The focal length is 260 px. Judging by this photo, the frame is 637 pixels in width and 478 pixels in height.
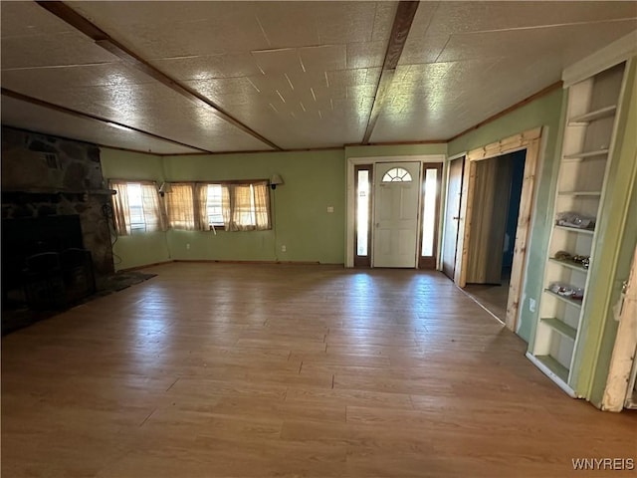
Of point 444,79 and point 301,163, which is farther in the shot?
point 301,163

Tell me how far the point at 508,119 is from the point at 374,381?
3042 mm

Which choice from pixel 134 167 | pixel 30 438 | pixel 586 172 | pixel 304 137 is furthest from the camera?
pixel 134 167

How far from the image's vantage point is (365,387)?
1955mm

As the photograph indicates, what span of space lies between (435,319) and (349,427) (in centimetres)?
185

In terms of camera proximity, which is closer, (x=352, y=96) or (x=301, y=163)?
(x=352, y=96)

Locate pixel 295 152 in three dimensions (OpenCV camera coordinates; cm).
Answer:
(-48, -176, 532)

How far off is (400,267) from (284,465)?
414 cm

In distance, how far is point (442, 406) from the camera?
1.78 meters

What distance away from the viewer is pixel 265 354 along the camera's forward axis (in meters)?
2.38

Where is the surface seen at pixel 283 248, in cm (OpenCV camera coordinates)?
(-77, 21, 569)

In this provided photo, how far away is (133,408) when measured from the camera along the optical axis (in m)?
1.79

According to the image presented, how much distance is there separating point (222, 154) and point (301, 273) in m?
3.03

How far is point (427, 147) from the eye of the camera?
4660 millimetres

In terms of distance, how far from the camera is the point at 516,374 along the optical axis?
6.83 feet

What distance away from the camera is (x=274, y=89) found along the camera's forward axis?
223cm

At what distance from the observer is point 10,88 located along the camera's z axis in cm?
218

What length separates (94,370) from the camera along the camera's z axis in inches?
85.7

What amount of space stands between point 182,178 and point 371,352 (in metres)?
5.39

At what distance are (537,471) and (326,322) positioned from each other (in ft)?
6.39

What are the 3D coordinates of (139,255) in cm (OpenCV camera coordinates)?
(-371, 34, 539)

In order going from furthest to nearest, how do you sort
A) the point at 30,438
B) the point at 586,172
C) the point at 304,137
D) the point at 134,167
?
the point at 134,167, the point at 304,137, the point at 586,172, the point at 30,438

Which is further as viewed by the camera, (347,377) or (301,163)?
(301,163)
